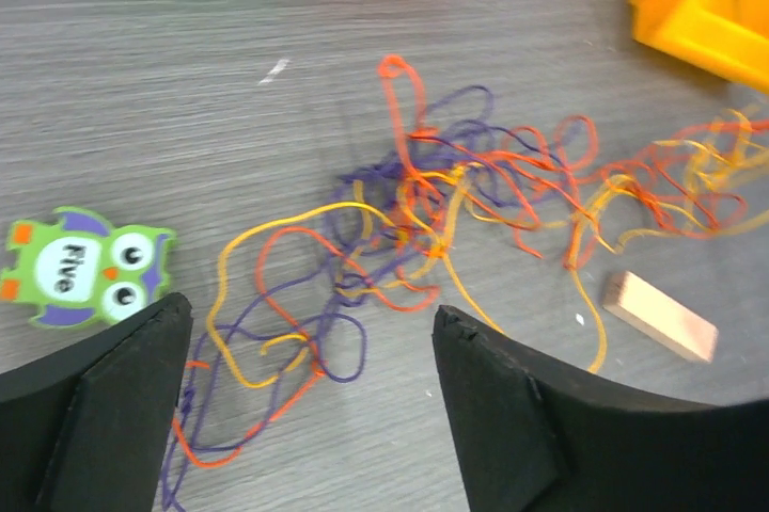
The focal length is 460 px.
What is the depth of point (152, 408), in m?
0.115
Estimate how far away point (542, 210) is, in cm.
29.6
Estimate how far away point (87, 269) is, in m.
0.205
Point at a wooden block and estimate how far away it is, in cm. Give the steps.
Position in the image: (636, 301)
Edge pixels: (608, 284), (714, 351)
Apparent span = √((714 - 608)² + (351 - 284)²) = 125 px
Actual span ≈ 7.9 cm
Depth = focal length × actual span / apparent span = 460 × 7.9 / 125 = 29.1 cm
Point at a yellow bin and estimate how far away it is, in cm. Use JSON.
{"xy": [715, 32], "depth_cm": 30.8}
